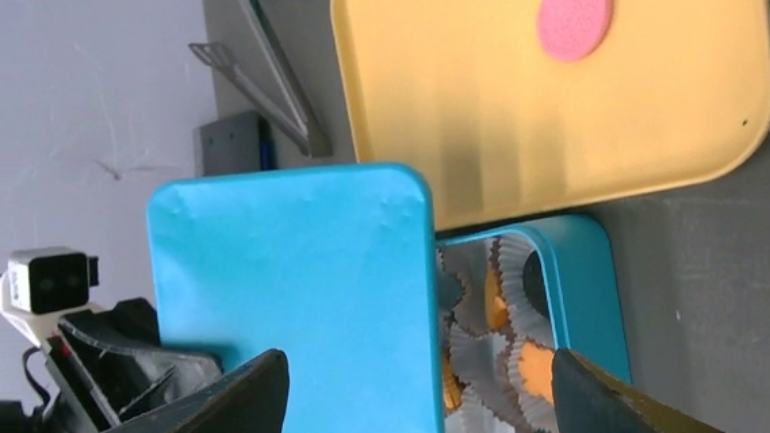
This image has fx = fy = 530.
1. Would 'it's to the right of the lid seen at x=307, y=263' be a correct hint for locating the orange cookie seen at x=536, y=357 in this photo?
Yes
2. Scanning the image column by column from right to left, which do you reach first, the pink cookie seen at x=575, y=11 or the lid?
The pink cookie
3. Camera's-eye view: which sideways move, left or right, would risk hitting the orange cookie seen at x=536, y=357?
Right
